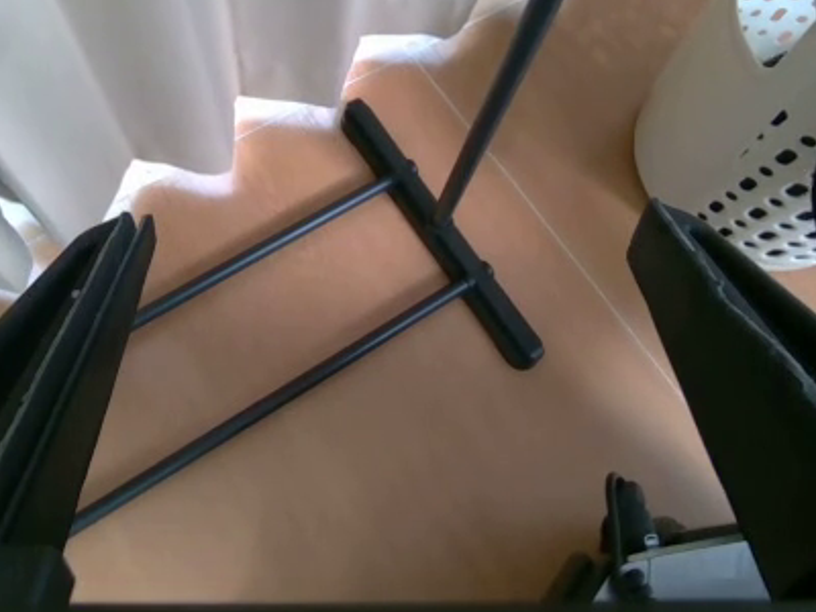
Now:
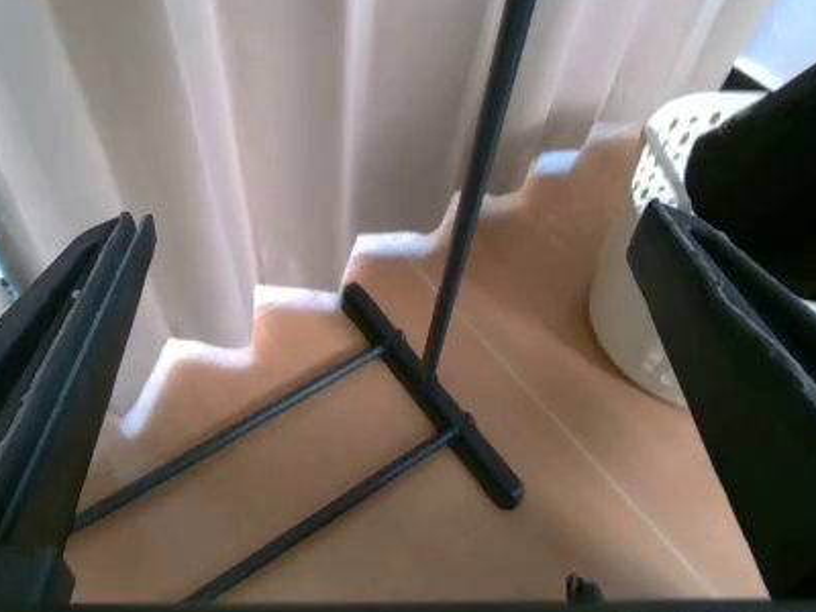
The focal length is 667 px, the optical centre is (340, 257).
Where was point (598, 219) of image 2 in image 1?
[657, 33]
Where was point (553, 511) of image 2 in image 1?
[575, 374]
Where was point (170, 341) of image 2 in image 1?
[134, 164]
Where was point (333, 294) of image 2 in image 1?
[331, 111]
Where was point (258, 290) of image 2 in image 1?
[239, 104]
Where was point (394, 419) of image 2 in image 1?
[400, 264]
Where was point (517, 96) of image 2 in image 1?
out of view
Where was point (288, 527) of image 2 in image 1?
[276, 384]
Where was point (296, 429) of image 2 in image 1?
[286, 273]
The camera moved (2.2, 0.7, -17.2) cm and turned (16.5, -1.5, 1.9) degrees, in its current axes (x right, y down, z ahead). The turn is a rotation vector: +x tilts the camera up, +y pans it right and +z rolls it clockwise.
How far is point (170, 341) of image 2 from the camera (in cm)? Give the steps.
In image 1: (134, 164)
Lens distortion: small
With the camera's turn undone = (134, 164) rotated by (-16.5, 1.5, -1.9) degrees = (153, 364)
Disparity in y = 364 - 341 = 23 px
Pixels from centre = 364 - 257 = 107 px
Depth = (focal length * move down - pixels from centre * move ahead) / disparity = (667 * 0.7 - 107 * (-17.2)) / 23 = (466.9 - (-1840.4)) / 23 = 2307.3 / 23 = 100.3 cm
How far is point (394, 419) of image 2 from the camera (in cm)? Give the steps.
In image 1: (400, 264)
Lens distortion: small
With the camera's turn undone = (400, 264) rotated by (-16.5, 1.5, -1.9) degrees = (424, 460)
Disparity in y = 460 - 419 = 41 px
Pixels from centre = 460 - 257 = 203 px
Depth = (focal length * move down - pixels from centre * move ahead) / disparity = (667 * 0.7 - 203 * (-17.2)) / 41 = (466.9 - (-3491.6)) / 41 = 3958.5 / 41 = 96.5 cm
